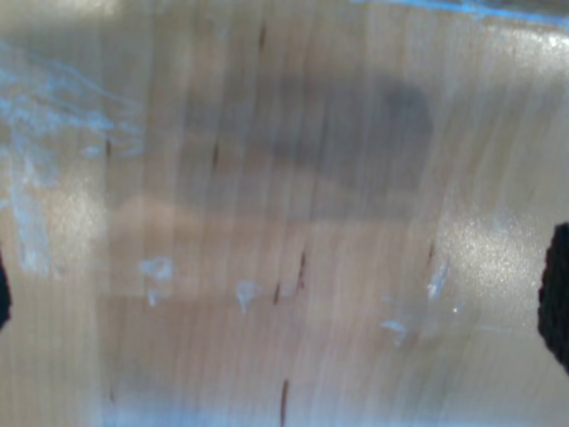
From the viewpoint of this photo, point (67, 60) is 10.9 cm away.
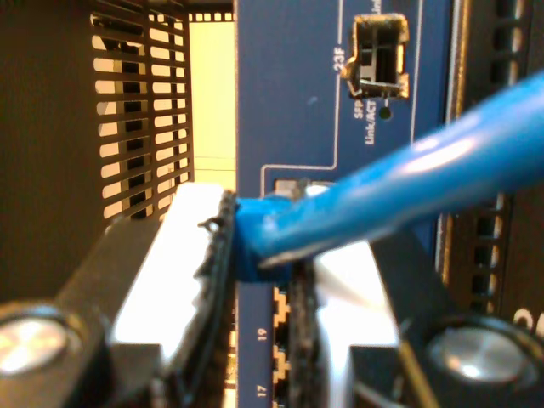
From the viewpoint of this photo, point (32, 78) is 27.8 cm away.
